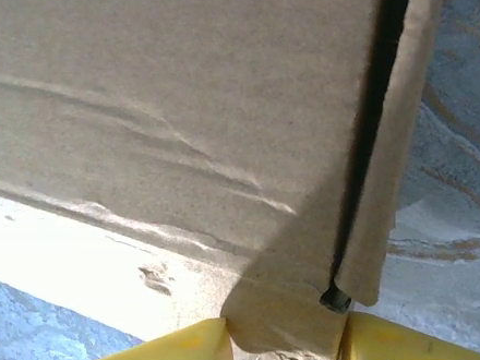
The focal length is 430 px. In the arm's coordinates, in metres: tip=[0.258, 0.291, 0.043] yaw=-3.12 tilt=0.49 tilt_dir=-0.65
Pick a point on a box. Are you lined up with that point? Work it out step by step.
Box: pixel (176, 82)
Where the gripper would land: (287, 337)
Offset right in the picture ~ -0.024 m
Offset up in the picture ~ 0.057 m
Picture right, in the arm's axes = (cos(yaw), sin(yaw)) = (cos(-3.12), sin(-3.12)) = (-1.000, -0.022)
Picture up, in the arm's axes = (-sin(yaw), cos(yaw)) = (0.022, -1.000)
Move = offset right * picture right + offset up * picture up = -0.024 * (-1.000, -0.022) + 0.057 * (0.022, -1.000) = (0.025, -0.056) m
Target = tip + move = (0.258, 0.291) + (0.025, -0.056) = (0.283, 0.235) m
Distance to move = sqrt(0.025**2 + (-0.056)**2) = 0.061 m
Lined up (within 0.02 m)? 0.061 >= 0.02, so no
